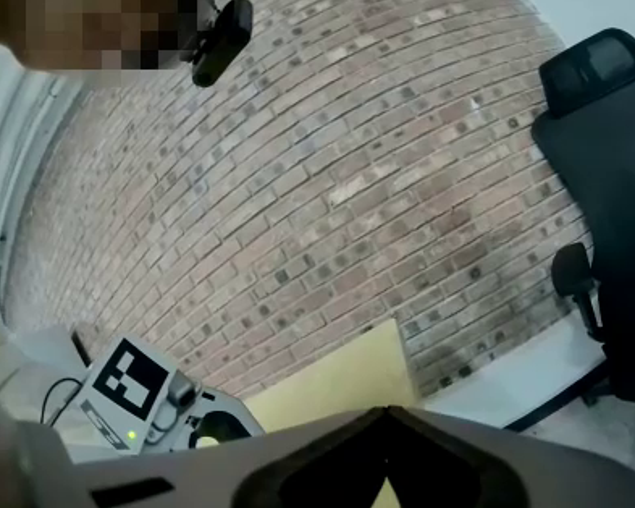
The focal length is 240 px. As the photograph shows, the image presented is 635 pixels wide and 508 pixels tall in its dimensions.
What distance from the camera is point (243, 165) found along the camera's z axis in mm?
803

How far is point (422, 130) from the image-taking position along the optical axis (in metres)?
0.65

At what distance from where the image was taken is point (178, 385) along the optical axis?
0.21 m

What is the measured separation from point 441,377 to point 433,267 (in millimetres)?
394

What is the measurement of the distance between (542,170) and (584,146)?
6.14 inches

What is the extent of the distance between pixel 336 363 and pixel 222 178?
0.69 m

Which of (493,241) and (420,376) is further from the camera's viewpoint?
(420,376)

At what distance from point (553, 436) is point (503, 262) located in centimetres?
68.5

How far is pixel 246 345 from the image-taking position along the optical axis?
859mm

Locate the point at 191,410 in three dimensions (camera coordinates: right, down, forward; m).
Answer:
(-0.135, 0.149, 0.215)

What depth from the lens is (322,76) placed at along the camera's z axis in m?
0.71

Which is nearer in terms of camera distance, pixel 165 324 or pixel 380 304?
pixel 380 304

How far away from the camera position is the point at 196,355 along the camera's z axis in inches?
36.49

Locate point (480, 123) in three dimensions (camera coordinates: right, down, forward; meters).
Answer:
(0.468, -0.421, 0.594)

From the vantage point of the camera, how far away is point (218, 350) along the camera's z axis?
89.4 cm

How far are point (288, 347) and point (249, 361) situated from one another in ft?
0.58

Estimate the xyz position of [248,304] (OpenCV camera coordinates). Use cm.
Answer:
(-24.2, 16.9, 84.0)

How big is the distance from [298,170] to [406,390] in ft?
2.23

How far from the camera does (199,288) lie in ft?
2.91

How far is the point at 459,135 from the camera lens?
617 mm

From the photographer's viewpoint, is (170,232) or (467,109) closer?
(467,109)
